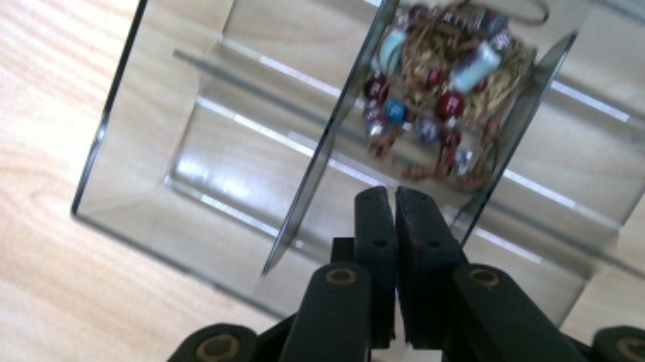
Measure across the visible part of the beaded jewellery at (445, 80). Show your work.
True size ≈ 5.5 cm
Opposite edges: (373, 58), (512, 101)
Size in the image = √((512 − 373)² + (101 − 58)²) = 145 px
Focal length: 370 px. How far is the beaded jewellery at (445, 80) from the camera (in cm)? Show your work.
Depth = focal length × true size / size in the image = 370 × 5.5 / 145 = 14.0 cm
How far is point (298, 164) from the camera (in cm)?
15.5
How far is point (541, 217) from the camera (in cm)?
14.8
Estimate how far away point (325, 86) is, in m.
0.15
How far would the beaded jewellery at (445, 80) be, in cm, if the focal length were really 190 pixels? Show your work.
Depth = focal length × true size / size in the image = 190 × 5.5 / 145 = 7.2 cm
